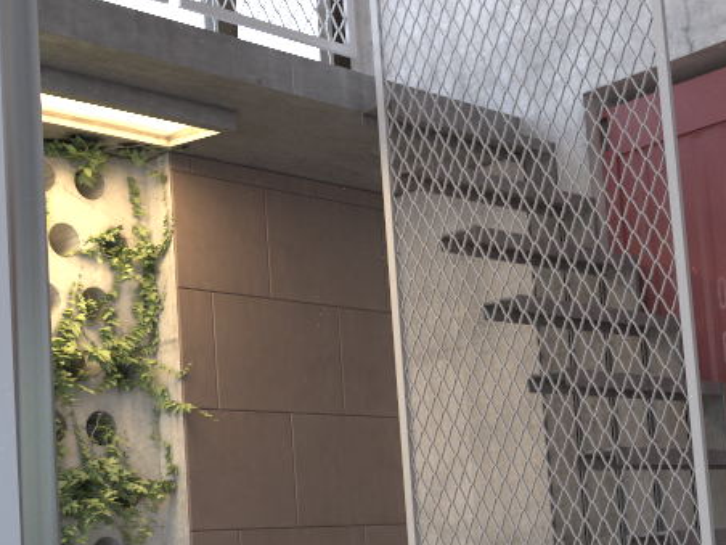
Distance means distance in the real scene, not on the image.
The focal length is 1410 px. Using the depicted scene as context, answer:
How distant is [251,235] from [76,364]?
3.16 feet

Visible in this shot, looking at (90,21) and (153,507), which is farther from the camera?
(153,507)

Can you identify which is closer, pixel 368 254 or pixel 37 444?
pixel 37 444

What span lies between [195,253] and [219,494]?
101cm

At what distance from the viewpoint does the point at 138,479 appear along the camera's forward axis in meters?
5.75

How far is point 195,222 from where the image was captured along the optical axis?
605 cm

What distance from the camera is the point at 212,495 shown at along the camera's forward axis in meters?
5.80

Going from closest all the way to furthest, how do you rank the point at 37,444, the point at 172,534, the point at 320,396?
1. the point at 37,444
2. the point at 172,534
3. the point at 320,396

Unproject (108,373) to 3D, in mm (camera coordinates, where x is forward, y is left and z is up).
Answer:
(5832, 1034, -419)

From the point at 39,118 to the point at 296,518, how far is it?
4.39 metres

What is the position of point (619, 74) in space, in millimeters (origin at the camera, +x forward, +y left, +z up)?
(5977, -1079, 825)

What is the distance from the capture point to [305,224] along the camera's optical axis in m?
6.47

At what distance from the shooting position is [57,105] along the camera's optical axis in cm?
544

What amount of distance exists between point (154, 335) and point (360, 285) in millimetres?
1080

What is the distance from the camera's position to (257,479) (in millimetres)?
5978

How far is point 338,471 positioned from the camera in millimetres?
6288

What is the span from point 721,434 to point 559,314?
2.92 ft

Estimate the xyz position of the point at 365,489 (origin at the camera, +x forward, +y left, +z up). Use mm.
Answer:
(6373, -9, -988)

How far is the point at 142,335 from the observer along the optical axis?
19.4 feet

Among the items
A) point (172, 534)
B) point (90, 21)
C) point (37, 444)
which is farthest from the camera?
point (172, 534)

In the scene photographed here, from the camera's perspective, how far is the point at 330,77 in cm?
561

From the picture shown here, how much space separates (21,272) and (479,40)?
4.99 metres

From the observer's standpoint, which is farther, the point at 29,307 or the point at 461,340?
the point at 461,340
